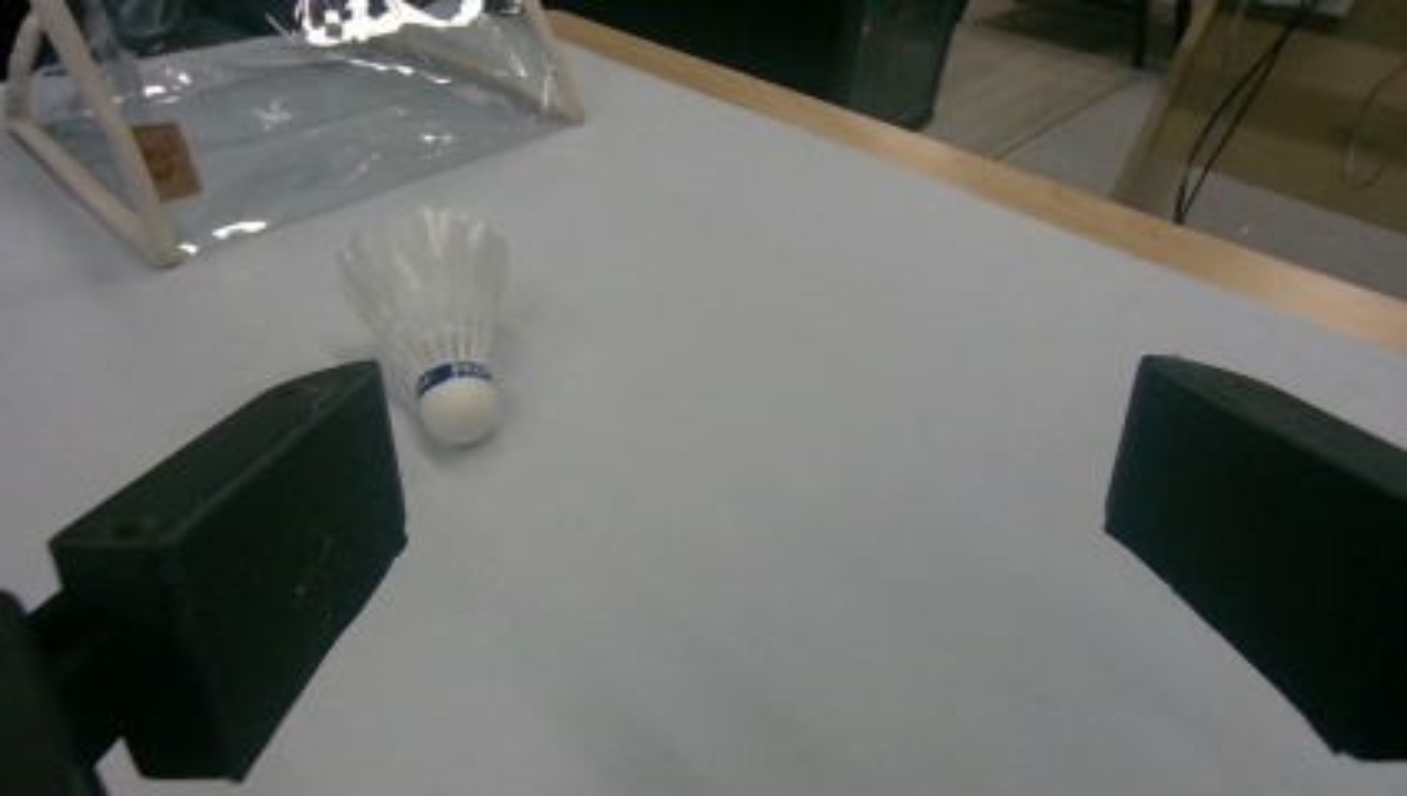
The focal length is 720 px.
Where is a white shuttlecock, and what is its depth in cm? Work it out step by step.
Position in the image: (436, 313)
Opposite edges: (396, 218), (496, 390)
Span in the image = √((496 - 396)² + (390 - 218)²) = 199 px
True span ≈ 7.1 cm
Depth = focal length × true span / span in the image = 720 × 7.1 / 199 = 25.7 cm
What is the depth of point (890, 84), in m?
1.821
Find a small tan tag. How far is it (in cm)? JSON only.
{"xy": [160, 160], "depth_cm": 30.8}
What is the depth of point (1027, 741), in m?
0.185
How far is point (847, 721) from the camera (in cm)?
18.7
